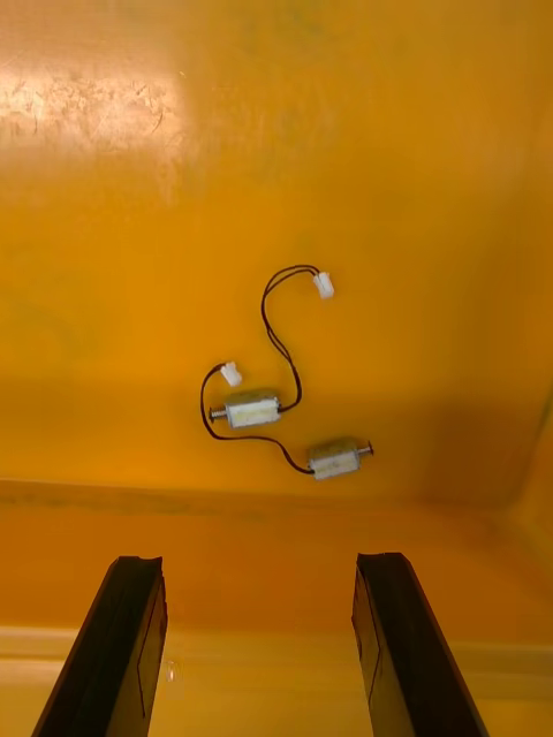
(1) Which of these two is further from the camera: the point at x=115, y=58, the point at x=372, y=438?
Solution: The farther one is the point at x=372, y=438.
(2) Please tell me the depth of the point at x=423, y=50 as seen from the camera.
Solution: The depth is 14.2 centimeters.
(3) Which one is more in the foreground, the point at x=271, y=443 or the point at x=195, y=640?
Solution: The point at x=195, y=640, it seems.
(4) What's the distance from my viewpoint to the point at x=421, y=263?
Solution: The camera is 16.8 centimeters from the point at x=421, y=263.
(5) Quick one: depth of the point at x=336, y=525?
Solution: Its depth is about 19.8 centimeters.
